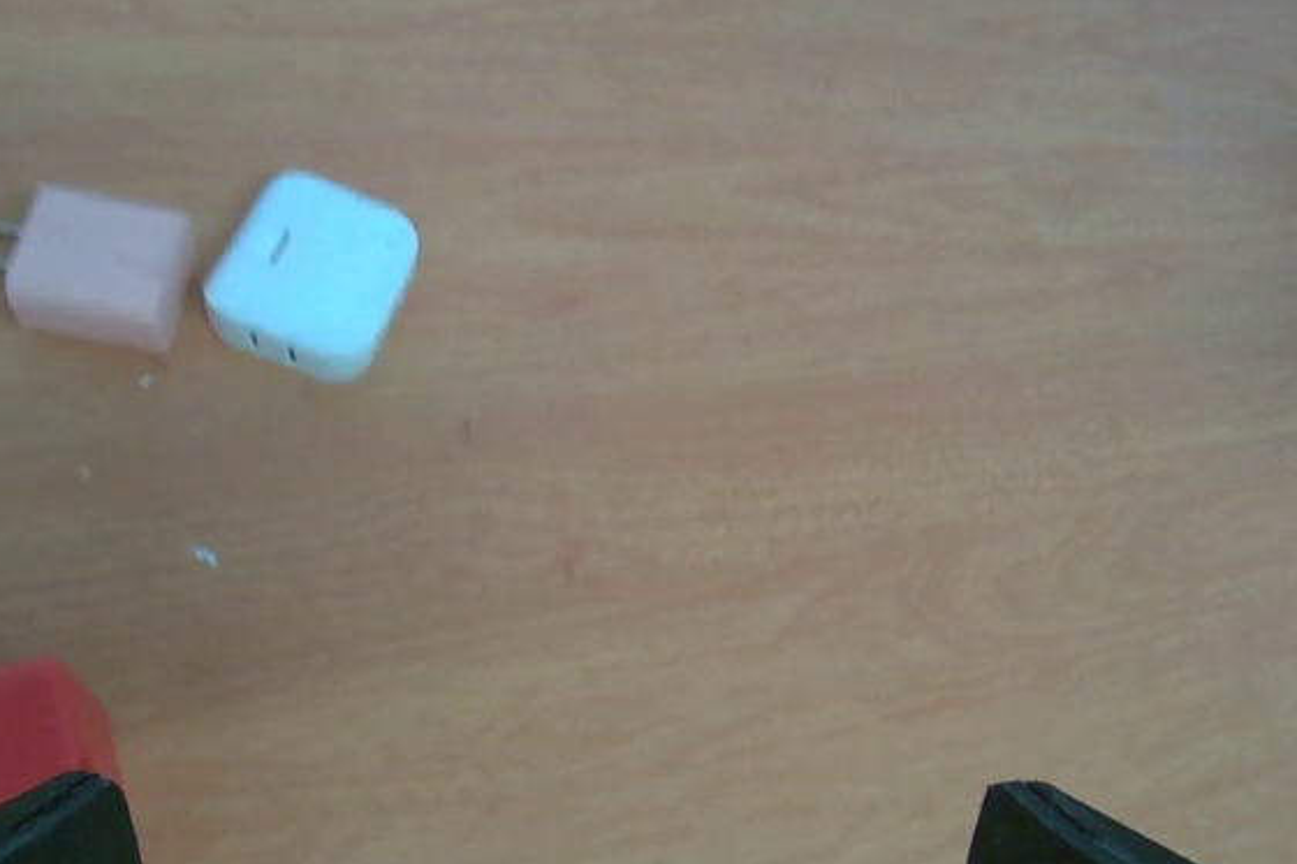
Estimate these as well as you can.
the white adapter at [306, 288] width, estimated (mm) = 56
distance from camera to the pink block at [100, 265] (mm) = 262
